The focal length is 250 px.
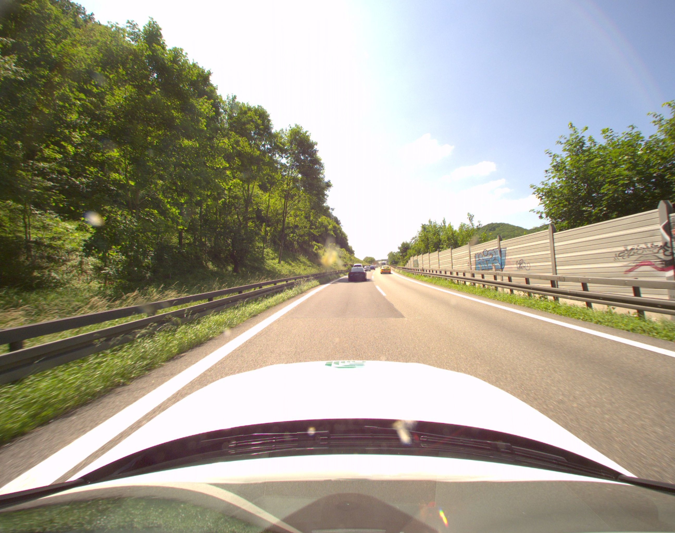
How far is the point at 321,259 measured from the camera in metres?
49.8

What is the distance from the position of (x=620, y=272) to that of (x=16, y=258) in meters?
23.2

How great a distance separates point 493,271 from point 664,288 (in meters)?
10.3

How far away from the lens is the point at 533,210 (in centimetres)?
1287

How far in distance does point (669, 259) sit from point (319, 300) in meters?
11.0

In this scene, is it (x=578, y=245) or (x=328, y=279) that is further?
(x=328, y=279)

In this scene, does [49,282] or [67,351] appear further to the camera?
[49,282]

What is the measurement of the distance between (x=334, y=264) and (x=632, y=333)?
45.6 meters

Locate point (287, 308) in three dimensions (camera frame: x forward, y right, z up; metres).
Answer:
(9.21, -1.99, -1.58)

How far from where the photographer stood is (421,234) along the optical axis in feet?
120

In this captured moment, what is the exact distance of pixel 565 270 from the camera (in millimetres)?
10456

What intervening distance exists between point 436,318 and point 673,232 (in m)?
6.70

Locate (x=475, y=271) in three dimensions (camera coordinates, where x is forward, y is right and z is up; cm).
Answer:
(1520, 803, -36)

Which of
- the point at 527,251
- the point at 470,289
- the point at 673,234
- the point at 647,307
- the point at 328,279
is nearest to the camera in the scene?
the point at 647,307

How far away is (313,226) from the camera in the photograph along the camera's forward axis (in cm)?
4731

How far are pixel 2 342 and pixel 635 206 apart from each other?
16290 mm

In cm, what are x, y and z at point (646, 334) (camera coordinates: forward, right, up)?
(566, 682, -155)

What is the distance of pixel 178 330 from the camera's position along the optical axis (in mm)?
4805

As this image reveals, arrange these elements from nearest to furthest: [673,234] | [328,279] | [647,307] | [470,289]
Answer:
[647,307] → [673,234] → [470,289] → [328,279]

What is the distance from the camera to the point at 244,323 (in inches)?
269

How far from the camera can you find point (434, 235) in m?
36.0

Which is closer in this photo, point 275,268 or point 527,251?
point 527,251

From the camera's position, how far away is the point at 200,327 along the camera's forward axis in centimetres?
522
